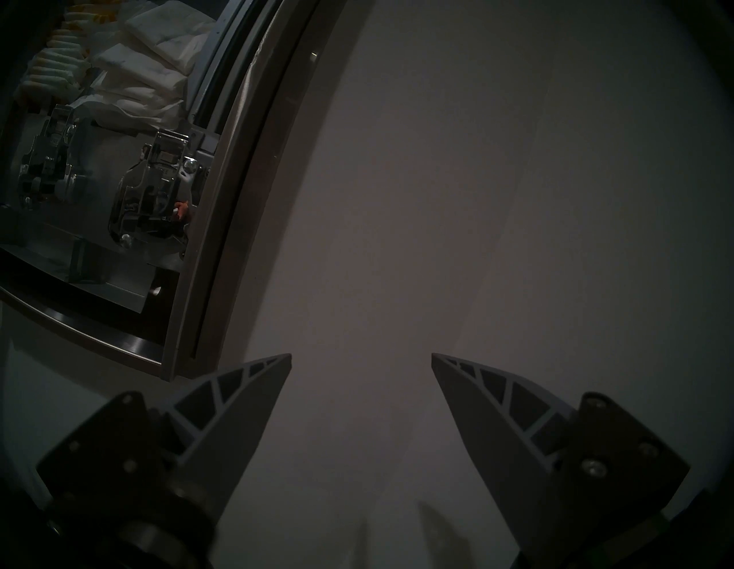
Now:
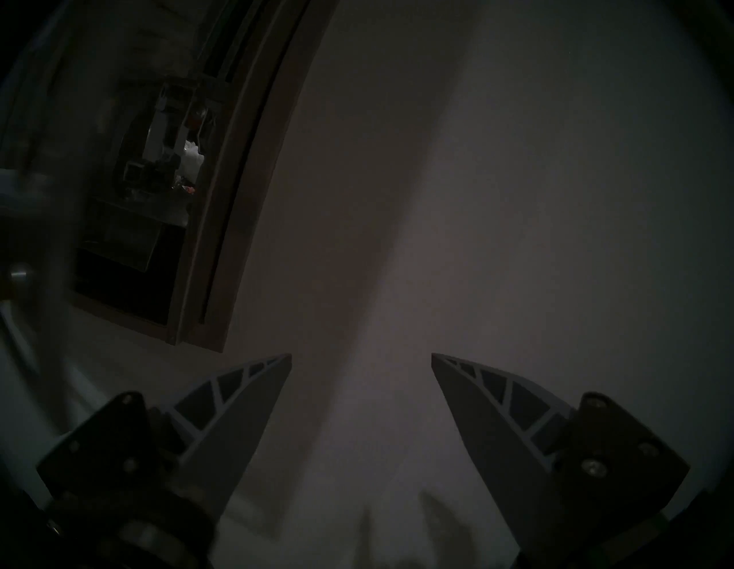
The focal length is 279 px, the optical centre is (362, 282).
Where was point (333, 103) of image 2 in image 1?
[318, 152]
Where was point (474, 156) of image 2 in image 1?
[451, 198]
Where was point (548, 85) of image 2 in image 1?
[525, 125]
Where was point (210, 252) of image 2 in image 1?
[202, 292]
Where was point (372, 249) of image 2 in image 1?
[355, 286]
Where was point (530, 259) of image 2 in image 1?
[505, 294]
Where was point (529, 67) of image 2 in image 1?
[507, 108]
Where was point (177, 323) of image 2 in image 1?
[171, 361]
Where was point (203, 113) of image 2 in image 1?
[194, 166]
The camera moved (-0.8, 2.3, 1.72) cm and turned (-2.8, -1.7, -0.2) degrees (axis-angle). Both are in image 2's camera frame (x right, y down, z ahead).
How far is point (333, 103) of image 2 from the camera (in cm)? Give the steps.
Match in image 1: (318, 152)
Lens distortion: too large to triangulate
Estimated depth ≈ 23.5 cm
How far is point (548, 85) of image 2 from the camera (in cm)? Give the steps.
Match in image 1: (525, 125)
Lens distortion: too large to triangulate
Estimated depth ≈ 25.8 cm
